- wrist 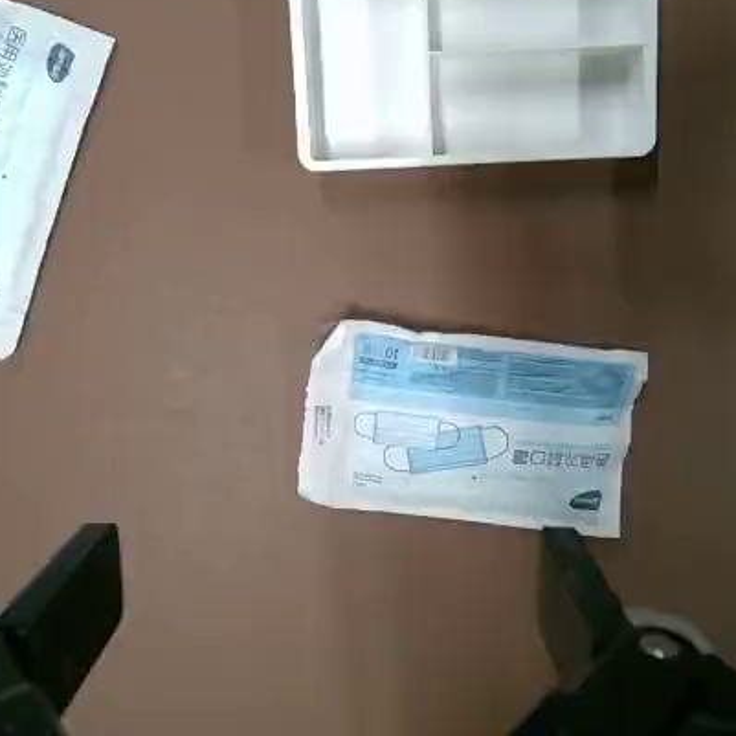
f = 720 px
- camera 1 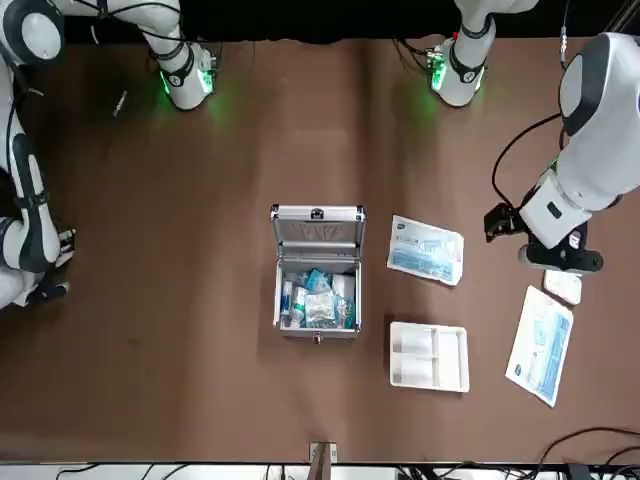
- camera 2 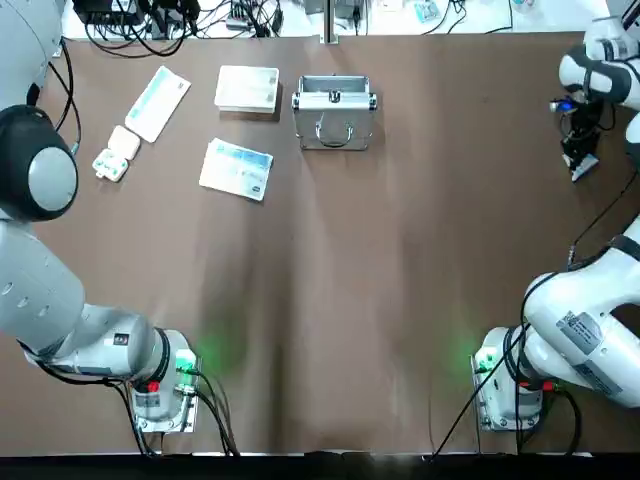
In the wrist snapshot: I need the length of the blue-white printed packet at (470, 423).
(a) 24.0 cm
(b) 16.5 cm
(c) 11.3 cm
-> (a)
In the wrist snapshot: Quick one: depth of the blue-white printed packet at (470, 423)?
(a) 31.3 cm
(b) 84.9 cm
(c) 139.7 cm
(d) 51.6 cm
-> (d)
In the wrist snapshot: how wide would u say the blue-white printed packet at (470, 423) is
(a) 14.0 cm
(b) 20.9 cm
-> (a)
